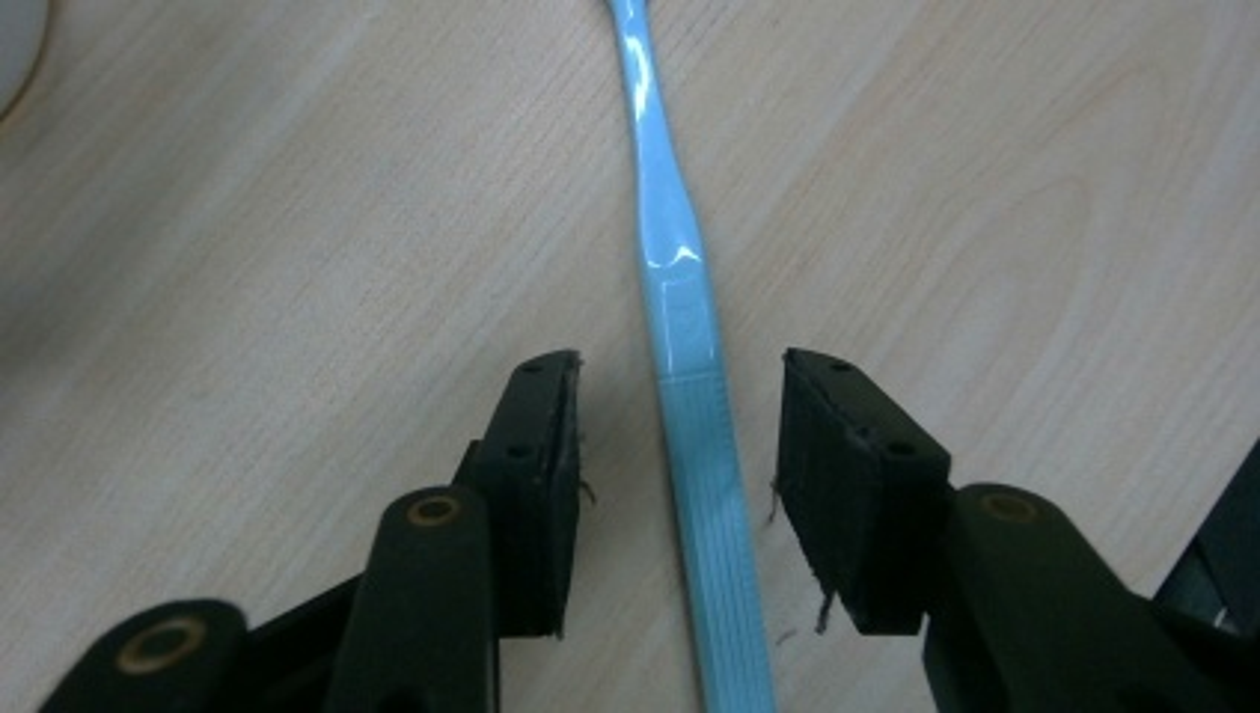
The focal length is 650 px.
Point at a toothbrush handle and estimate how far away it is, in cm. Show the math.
Pixel: (684, 357)
Endpoints: (656, 361), (721, 352)
Size in pixels = √((721 − 656)² + (361 − 352)²) = 66 px
Real size ≈ 1.2 cm
Distance = focal length × real size / size in pixels = 650 × 1.2 / 66 = 11.8 cm
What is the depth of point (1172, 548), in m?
0.131
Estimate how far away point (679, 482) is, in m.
0.119
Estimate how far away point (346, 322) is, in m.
0.117
